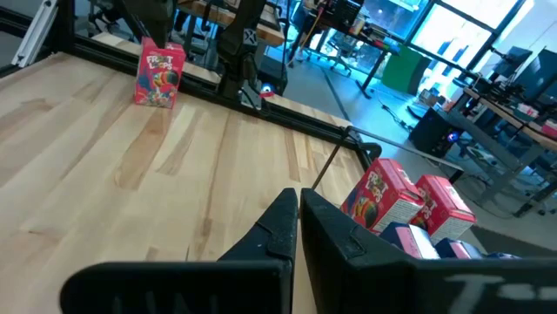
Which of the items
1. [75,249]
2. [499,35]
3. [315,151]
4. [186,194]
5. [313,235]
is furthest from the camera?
[499,35]

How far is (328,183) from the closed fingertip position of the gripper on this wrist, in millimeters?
492

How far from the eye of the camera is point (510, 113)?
2.960m

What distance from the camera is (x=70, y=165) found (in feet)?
1.241

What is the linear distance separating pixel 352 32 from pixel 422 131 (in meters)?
1.539

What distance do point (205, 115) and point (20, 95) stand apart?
30.5cm

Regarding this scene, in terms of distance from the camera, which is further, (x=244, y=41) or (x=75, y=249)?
(x=244, y=41)

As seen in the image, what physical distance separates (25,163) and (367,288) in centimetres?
45.4

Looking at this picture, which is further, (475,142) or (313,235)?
(475,142)

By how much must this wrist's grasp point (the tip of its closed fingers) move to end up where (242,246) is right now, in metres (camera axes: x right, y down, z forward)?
(-0.018, 0.002, -0.046)

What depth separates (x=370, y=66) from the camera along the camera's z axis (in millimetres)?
4517

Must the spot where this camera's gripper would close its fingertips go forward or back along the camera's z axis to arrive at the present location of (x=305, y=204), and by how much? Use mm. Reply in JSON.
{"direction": "back", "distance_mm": 18}

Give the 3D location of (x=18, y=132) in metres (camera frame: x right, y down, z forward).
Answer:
(-0.360, -0.032, 0.389)

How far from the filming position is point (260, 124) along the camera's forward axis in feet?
2.231

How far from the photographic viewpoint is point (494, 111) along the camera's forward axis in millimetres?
3022

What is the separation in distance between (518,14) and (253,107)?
17.232 feet

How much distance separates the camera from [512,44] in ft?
13.108

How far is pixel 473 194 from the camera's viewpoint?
297.6 centimetres

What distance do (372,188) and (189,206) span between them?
25.3 centimetres

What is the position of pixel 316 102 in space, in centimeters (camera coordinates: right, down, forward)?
(44.4, -60.0, 322.5)

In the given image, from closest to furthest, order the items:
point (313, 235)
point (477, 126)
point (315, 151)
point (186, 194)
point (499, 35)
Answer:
point (313, 235) → point (186, 194) → point (315, 151) → point (477, 126) → point (499, 35)

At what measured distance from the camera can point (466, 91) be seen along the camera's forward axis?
345.2 centimetres

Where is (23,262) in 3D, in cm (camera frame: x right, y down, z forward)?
(-24.6, 10.3, 27.1)

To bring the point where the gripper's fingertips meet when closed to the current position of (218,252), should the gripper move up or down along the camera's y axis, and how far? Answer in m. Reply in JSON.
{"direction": "down", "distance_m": 0.106}

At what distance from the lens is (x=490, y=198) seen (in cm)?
299.2

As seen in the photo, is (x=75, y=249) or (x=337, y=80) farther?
(x=337, y=80)

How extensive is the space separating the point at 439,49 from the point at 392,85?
91.0 cm
